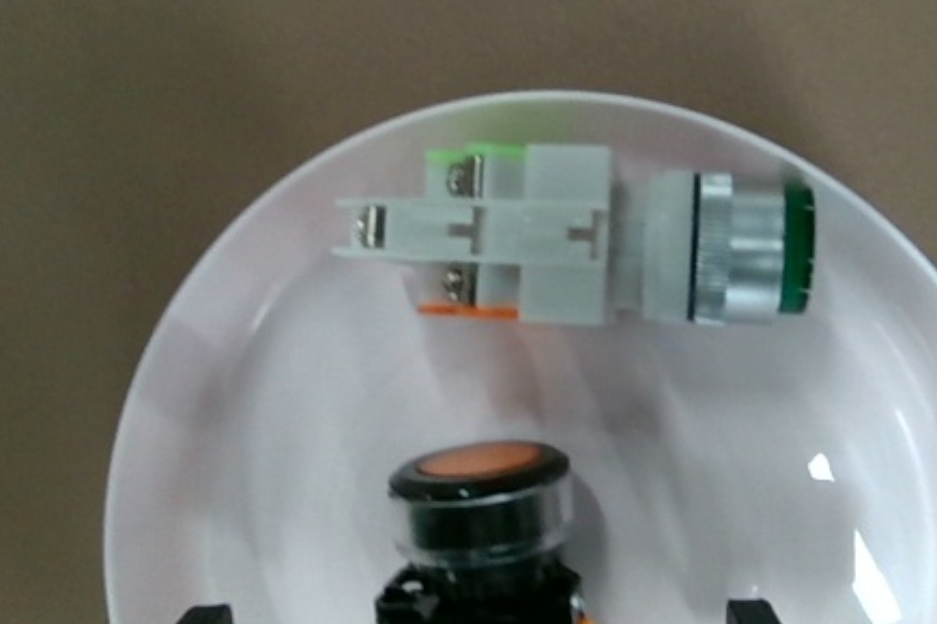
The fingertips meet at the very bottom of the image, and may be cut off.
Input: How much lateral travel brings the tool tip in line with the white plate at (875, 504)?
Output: Roughly 77 mm right.
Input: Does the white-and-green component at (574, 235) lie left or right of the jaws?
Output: From what I can see, right.
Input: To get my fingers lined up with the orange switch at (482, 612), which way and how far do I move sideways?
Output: For the orange switch at (482, 612): 1 mm right.
